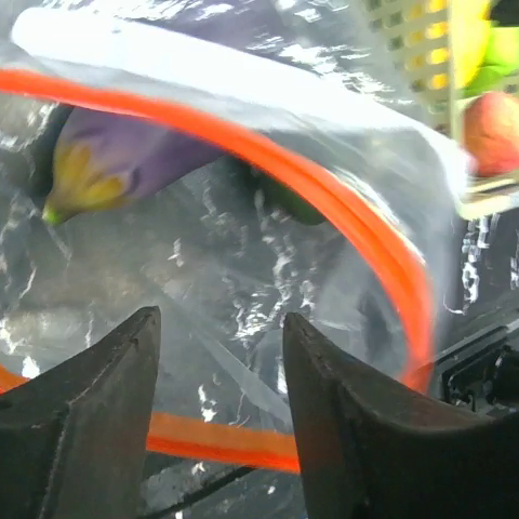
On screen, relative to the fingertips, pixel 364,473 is lower.
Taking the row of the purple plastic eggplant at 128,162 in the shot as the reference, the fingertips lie below it.
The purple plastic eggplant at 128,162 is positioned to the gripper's left.
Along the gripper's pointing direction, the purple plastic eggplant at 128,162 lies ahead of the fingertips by 79mm.
